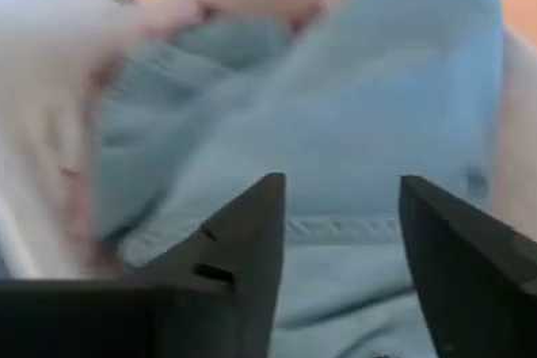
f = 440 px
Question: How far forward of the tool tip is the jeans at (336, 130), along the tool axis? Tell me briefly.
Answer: 16.0 cm from the fingertips.

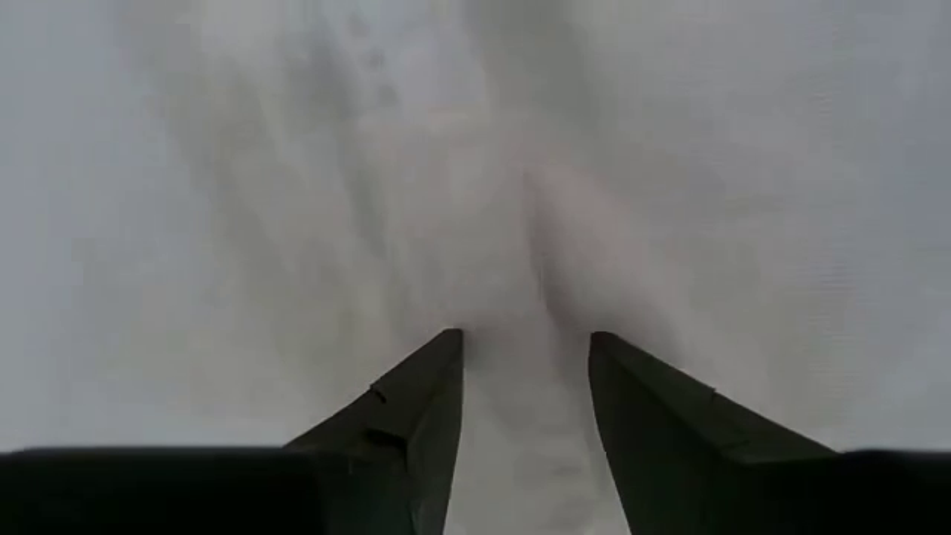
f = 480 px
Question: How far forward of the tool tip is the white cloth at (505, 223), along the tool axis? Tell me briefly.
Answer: 1.8 cm from the fingertips.

